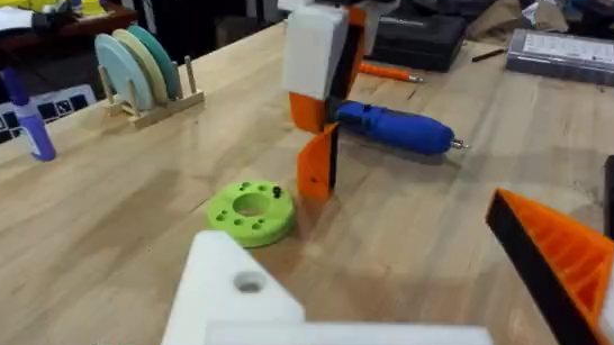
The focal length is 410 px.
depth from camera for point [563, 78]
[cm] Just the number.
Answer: 74
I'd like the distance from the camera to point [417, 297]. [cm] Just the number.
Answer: 35
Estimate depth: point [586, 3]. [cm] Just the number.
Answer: 133
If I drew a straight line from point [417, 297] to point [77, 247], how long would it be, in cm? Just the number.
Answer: 32
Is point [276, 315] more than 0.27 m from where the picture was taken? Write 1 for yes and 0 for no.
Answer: 0
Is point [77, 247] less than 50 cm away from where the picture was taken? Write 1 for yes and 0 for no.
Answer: 1
